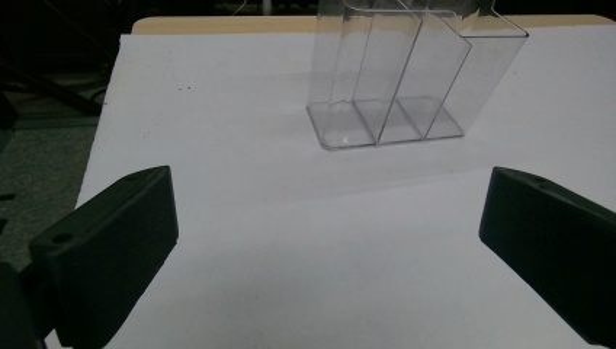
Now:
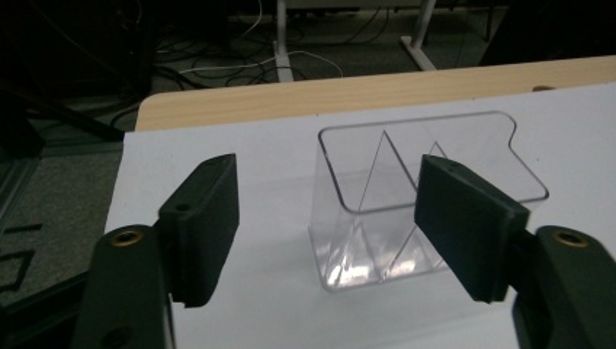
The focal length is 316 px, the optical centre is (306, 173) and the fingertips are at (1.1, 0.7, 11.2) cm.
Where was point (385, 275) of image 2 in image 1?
[379, 139]
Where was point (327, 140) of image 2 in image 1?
out of view
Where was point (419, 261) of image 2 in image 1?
[408, 130]
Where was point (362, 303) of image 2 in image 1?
[358, 160]
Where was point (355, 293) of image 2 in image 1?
[351, 152]
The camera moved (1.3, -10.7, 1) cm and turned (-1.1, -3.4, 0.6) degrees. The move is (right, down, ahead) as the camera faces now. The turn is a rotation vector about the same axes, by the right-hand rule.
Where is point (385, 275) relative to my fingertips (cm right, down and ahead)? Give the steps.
In image 1: (379, 139)
Lens distortion: small
With the camera's turn undone = (379, 139) rotated by (1.1, 3.4, -0.6) degrees = (399, 131)
Parallax in y = 131 - 275 = -144 px
Pixels from centre = 131 - 173 = -42 px
Depth = (focal length * move down - pixels from centre * move ahead) / parallax = (316 * (-10.7) - (-42) * 1) / (-144) = (-3381.2 - (-42)) / (-144) = -3339.2 / (-144) = 23.2 cm
Right of the camera = (x - centre x) * depth / focal length = (385 - 306) * 23.2 / 316 = 5.8 cm
Down from the camera = (y - centre y) * depth / focal length = (275 - 173) * 23.2 / 316 = 7.5 cm
From the fingertips = (right, down, depth) - fingertips = (5.8, 7.5, 23.2) - (1.1, 0.7, 11.2) = (4.7, 6.8, 12.0) cm
Between the fingers? no
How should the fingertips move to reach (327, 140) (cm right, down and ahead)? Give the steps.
In image 1: out of view, so can't triangulate
Estimated depth ≈ 19.1 cm
Right of the camera = (x - centre x) * depth / focal length = (327 - 306) * 19.1 / 316 = 1.3 cm
Down from the camera = (y - centre y) * depth / focal length = (140 - 173) * 19.1 / 316 = -2.0 cm
From the fingertips = (right, down, depth) - fingertips = (1.3, -2.0, 19.1) - (1.1, 0.7, 11.2) = (0.2, -2.7, 7.9) cm
Between the fingers? no
